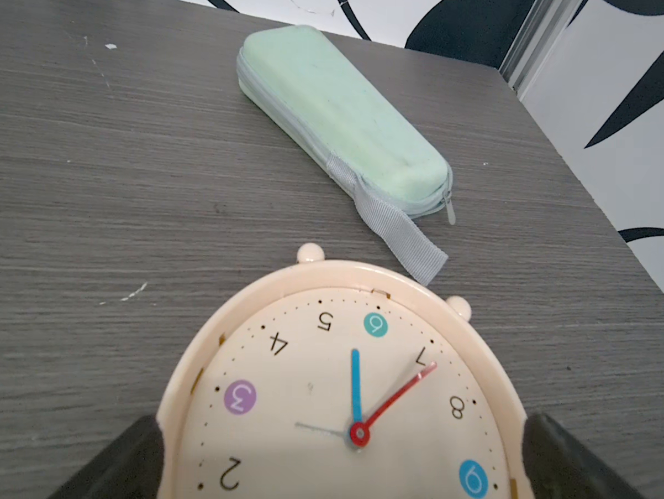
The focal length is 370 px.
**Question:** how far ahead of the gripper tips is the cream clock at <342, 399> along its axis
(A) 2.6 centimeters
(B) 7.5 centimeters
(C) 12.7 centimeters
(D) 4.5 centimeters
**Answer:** (A) 2.6 centimeters

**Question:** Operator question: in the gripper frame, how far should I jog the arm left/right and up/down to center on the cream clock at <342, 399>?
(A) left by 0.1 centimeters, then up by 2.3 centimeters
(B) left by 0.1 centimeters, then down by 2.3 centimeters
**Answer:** (B) left by 0.1 centimeters, then down by 2.3 centimeters

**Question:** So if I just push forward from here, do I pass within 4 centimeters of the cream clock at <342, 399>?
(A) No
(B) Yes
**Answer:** (B) Yes

